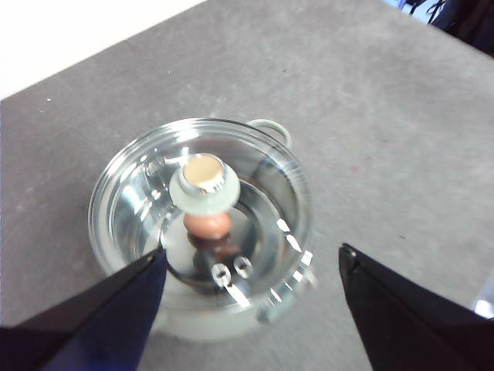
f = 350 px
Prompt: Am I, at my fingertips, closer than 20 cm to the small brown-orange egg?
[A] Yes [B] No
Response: B

